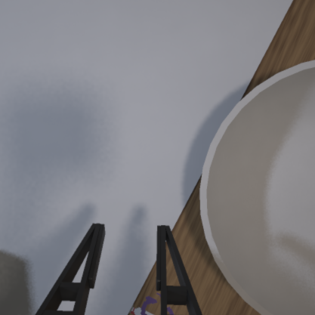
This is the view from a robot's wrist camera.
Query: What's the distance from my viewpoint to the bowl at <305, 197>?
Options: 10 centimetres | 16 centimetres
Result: 16 centimetres
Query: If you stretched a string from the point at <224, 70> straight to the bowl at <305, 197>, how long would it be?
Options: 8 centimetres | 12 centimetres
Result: 8 centimetres
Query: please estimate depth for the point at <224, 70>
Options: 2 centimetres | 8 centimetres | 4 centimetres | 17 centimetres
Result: 17 centimetres
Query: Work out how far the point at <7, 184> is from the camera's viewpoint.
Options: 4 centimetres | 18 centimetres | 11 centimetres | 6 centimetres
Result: 18 centimetres
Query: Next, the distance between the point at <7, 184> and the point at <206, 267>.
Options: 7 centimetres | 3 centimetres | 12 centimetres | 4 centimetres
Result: 12 centimetres
